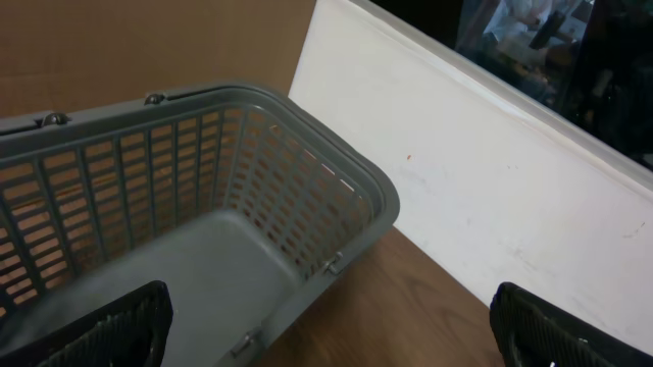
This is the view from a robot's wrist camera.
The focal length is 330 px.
> In this picture, how far from the camera is pixel (286, 192)?
Options: 0.532 m | 0.366 m
0.532 m
> which of pixel (447, 128) and pixel (158, 313) does the camera see from farther away
Options: pixel (158, 313) | pixel (447, 128)
pixel (447, 128)
> Estimate the distance from the camera to pixel (222, 258).
Options: 1.182 m | 0.555 m | 0.260 m
0.555 m
> closer one? pixel (192, 212) / pixel (34, 285)
Options: pixel (192, 212) | pixel (34, 285)
pixel (34, 285)
> How far away from the viewer does pixel (130, 175) sit?
Options: 0.134 m | 0.424 m | 0.075 m | 0.238 m
0.424 m
> If I drew a straight line from pixel (447, 128) to pixel (34, 285), how long would it be?
Options: 0.670 m | 1.264 m
0.670 m
